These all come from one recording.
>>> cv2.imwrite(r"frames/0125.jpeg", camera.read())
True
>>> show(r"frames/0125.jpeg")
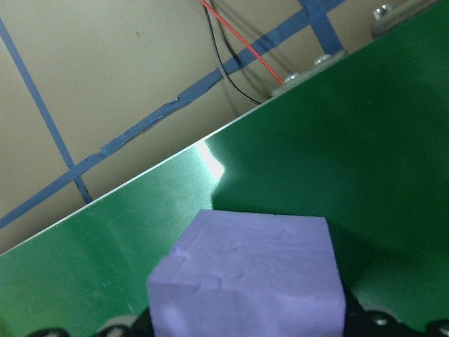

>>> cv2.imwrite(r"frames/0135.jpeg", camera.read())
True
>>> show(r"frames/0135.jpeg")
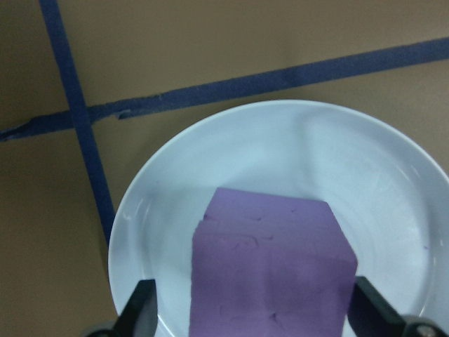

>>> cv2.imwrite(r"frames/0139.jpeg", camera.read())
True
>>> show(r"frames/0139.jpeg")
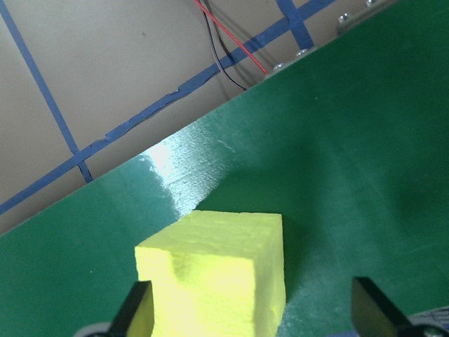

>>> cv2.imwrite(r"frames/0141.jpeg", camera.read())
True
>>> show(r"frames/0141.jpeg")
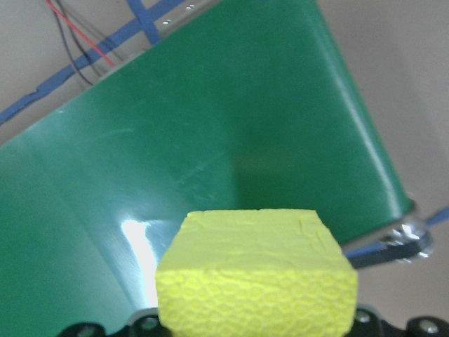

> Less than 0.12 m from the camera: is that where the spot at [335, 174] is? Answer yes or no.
no
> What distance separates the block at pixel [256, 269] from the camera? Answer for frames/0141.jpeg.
0.103 m
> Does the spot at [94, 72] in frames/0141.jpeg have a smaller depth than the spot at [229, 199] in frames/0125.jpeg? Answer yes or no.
no
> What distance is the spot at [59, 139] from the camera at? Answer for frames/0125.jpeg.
0.293 m
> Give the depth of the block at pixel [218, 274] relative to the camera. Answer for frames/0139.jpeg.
0.144 m
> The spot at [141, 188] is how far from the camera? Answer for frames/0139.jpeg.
0.217 m
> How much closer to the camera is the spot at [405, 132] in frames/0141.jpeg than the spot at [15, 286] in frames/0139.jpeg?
0.049 m
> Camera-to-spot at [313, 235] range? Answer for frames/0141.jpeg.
0.127 m
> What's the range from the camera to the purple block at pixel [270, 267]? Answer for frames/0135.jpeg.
0.124 m
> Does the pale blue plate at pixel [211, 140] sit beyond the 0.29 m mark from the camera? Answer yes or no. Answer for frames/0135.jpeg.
no
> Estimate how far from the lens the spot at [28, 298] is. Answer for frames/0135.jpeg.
0.211 m
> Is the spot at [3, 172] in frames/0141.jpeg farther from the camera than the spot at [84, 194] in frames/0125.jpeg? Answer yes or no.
no
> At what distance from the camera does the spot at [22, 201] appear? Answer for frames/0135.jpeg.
0.195 m
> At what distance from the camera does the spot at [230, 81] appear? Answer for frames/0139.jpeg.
0.242 m
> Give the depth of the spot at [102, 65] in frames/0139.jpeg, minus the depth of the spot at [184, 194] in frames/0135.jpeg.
0.118 m
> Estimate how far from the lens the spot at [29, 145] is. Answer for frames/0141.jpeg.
0.194 m
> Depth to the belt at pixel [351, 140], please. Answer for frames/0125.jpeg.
0.127 m
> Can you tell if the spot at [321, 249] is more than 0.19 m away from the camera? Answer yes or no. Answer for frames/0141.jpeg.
no
